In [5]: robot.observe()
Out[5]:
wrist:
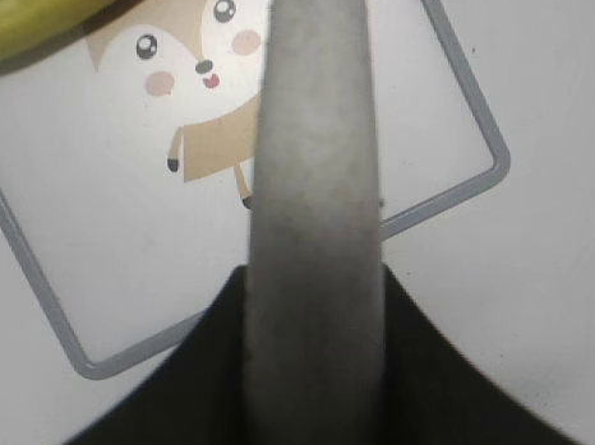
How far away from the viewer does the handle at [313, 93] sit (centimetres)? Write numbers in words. Eight centimetres
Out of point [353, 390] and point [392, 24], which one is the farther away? Point [392, 24]
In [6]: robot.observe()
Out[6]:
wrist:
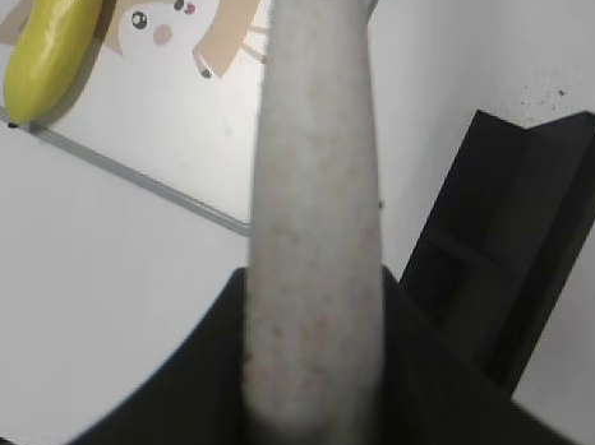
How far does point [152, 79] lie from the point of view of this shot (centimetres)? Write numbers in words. Thirty-nine centimetres
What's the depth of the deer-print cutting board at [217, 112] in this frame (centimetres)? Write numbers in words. Thirty-nine centimetres
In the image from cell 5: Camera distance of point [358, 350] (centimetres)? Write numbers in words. Eight centimetres
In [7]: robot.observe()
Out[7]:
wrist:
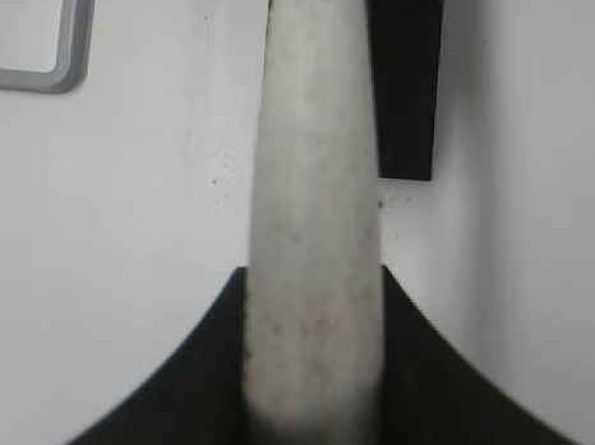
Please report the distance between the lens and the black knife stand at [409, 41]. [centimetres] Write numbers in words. Twenty-seven centimetres
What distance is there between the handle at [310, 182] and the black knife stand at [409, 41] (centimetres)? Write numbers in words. Twenty-one centimetres
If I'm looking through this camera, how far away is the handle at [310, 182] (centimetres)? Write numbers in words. Eight centimetres
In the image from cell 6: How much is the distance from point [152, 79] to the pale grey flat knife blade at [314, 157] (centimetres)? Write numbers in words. Thirty-three centimetres
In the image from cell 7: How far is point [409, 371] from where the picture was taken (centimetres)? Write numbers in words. Eight centimetres
